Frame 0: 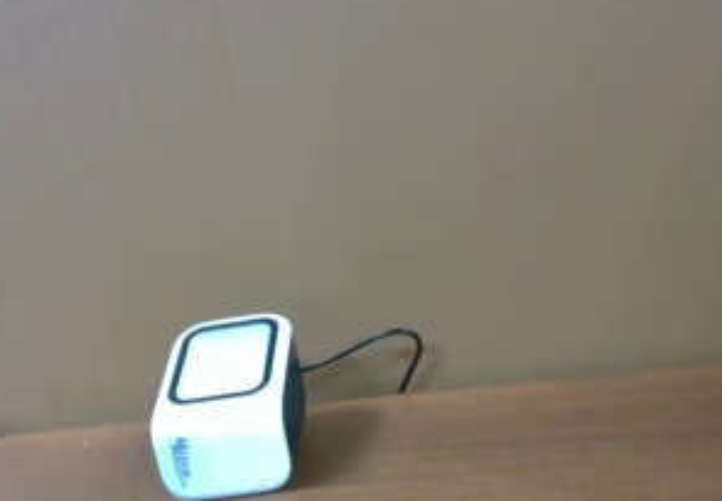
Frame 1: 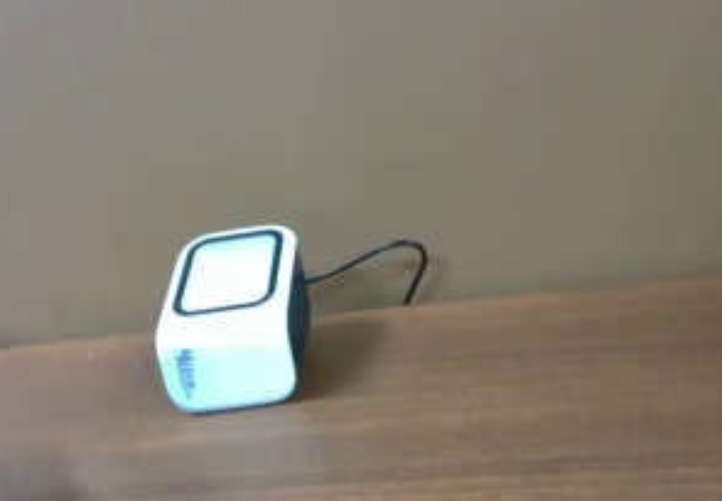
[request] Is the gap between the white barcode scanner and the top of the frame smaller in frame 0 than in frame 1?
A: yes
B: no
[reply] B
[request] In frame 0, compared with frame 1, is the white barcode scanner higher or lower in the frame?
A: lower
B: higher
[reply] A
